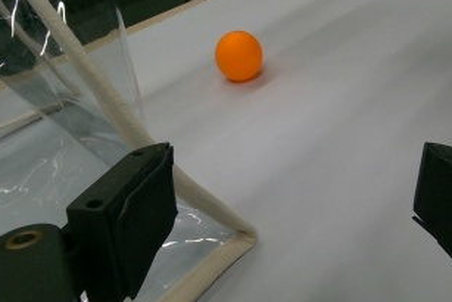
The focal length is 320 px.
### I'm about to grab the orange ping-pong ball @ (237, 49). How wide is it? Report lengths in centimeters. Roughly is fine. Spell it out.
four centimetres

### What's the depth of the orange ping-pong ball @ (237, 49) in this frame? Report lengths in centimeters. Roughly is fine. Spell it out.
twenty-six centimetres

